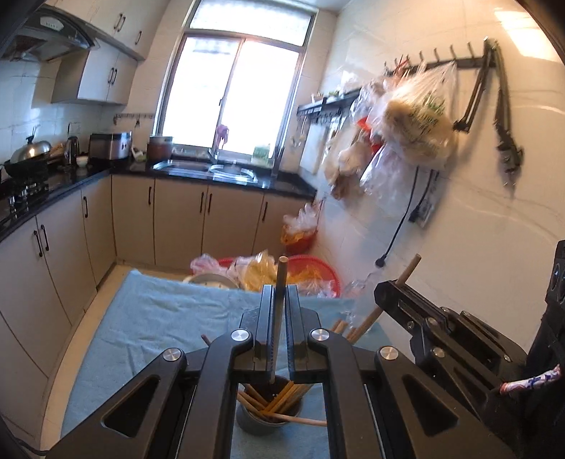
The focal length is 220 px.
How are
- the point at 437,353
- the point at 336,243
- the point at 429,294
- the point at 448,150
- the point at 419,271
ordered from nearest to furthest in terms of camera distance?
the point at 437,353, the point at 448,150, the point at 429,294, the point at 419,271, the point at 336,243

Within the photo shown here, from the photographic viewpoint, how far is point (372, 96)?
0.647 metres

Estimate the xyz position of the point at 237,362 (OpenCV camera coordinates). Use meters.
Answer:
(-0.016, 0.048, 0.068)

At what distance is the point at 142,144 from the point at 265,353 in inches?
81.25

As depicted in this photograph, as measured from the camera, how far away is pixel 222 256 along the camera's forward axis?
1551mm

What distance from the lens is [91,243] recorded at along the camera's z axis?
99.7 cm

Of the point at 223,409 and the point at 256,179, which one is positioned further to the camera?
the point at 256,179

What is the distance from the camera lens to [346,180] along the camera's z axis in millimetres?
1027

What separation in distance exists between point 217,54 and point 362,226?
1.894 metres

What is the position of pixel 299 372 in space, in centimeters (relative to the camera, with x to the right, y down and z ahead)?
(0.6, 4.8, 6.3)

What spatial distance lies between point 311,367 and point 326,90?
188.9cm

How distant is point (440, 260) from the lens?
1.644 ft

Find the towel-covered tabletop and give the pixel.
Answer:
(156, 317)

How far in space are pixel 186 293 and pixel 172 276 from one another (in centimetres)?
117.3

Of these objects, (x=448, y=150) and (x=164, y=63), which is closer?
(x=448, y=150)

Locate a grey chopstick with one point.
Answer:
[280, 281]

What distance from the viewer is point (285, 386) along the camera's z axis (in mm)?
254

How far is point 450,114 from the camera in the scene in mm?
400

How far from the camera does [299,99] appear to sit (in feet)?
5.511
